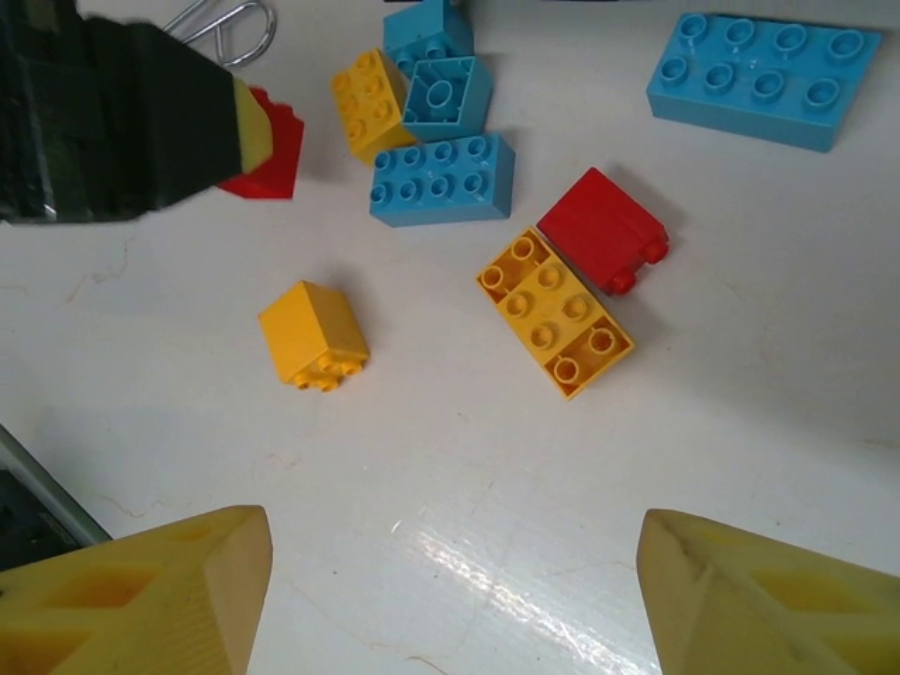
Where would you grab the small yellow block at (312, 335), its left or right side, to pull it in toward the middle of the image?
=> Right.
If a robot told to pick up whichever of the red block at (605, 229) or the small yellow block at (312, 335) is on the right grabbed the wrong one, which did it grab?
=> The small yellow block.
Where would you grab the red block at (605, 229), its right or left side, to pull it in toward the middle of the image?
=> Left.
